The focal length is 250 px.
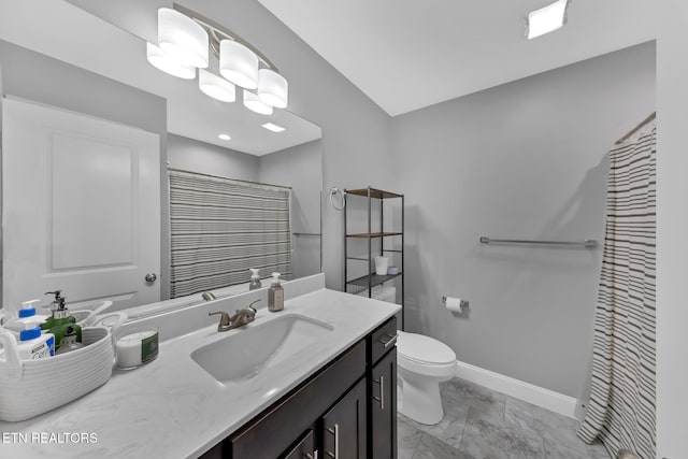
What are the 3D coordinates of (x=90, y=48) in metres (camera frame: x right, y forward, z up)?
(-0.80, 0.78, 0.57)

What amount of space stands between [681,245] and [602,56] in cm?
206

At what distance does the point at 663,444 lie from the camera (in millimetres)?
388

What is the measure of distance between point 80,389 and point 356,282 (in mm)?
1489

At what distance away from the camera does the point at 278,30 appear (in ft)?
4.50

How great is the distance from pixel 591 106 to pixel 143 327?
271cm

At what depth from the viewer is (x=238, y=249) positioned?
3.84 feet

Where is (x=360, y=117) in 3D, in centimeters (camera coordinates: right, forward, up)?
(14, 204, 93)

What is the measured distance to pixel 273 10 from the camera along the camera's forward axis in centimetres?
131

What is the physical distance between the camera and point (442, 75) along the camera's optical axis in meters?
1.84

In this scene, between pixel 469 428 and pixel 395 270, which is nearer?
pixel 469 428

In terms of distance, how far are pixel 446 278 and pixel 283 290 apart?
1.54 meters

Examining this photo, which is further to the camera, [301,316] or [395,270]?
[395,270]

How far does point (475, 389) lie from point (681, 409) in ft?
6.44

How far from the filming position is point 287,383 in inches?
25.6

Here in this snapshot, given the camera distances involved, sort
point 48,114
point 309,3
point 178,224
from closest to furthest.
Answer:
1. point 48,114
2. point 178,224
3. point 309,3

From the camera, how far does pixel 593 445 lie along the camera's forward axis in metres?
1.44

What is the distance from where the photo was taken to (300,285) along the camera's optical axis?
1448mm

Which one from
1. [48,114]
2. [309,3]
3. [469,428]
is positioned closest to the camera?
[48,114]

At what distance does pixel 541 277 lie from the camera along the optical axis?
5.85ft

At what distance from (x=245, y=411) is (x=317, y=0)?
1717 mm

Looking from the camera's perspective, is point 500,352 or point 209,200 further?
point 500,352

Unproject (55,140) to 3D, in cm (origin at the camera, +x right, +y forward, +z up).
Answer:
(-83, 71, 26)
